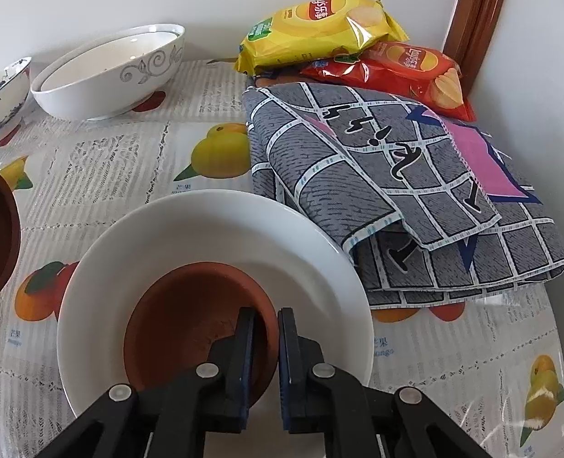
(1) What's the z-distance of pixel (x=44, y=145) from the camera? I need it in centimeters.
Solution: 22.5 cm
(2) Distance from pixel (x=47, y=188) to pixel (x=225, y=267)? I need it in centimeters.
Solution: 21.4 cm
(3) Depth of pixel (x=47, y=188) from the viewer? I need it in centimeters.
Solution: 19.2 cm
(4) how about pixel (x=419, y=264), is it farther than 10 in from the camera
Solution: No
